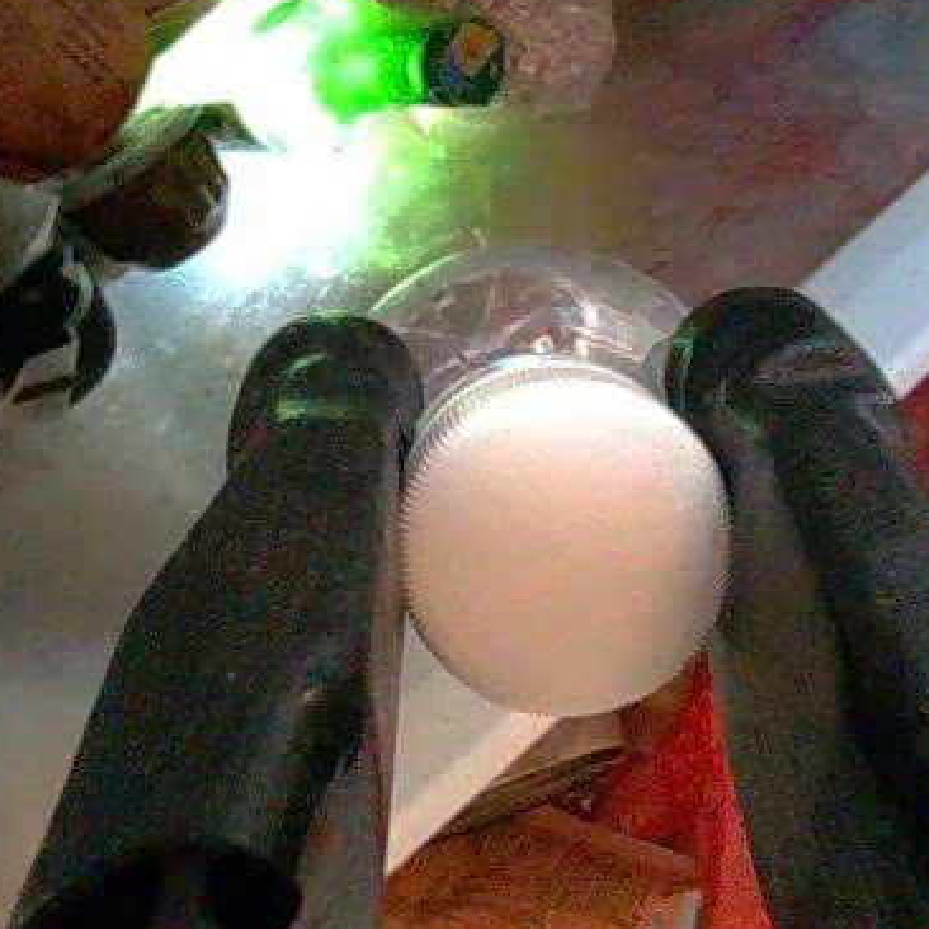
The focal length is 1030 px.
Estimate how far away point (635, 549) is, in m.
0.083
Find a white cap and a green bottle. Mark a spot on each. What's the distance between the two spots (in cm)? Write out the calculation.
White cap: pixel (562, 529), depth ≈ 8.4 cm
Green bottle: pixel (394, 59), depth ≈ 32.8 cm
Gap across the image ≈ 10.8 cm
Depth gap = 32.8 - 8.4 = 24.4 cm
Distance = √(gap across the image² + depth gap²) = √(10.8² + 24.4²) = 26.7 cm
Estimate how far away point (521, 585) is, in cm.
8.4
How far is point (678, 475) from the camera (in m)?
0.083
